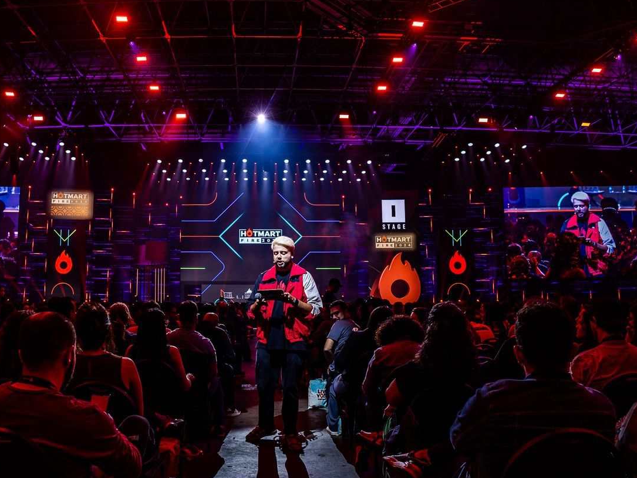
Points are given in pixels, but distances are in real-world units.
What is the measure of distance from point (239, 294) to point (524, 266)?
883 cm

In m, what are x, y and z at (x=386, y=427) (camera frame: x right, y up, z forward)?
(0.49, -1.41, 4.12)

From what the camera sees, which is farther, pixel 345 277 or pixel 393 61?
pixel 345 277

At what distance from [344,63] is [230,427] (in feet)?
32.0

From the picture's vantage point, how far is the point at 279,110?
15553 mm

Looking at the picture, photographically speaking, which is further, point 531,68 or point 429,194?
point 429,194

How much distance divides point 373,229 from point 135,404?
15.1m

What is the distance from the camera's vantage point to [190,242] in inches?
694

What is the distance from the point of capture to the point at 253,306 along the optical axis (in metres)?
6.42

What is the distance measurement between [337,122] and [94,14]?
7.63 m

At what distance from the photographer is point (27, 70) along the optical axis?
12.9 metres

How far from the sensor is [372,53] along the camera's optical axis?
13.2m

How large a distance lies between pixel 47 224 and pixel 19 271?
1.72 meters

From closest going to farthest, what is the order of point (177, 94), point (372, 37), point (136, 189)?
point (372, 37) → point (177, 94) → point (136, 189)

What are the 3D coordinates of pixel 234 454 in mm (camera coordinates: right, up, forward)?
(-863, -2202, 5446)

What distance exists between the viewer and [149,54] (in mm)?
12780

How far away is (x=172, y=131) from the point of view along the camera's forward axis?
16.3 metres

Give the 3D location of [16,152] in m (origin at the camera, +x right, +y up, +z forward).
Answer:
(-9.43, 2.70, 16.03)

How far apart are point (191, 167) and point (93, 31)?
21.3 feet

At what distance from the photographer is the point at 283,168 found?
725 inches

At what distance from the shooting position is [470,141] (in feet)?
53.6

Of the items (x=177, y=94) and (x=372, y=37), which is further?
(x=177, y=94)

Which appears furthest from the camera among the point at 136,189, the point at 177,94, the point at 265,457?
the point at 136,189
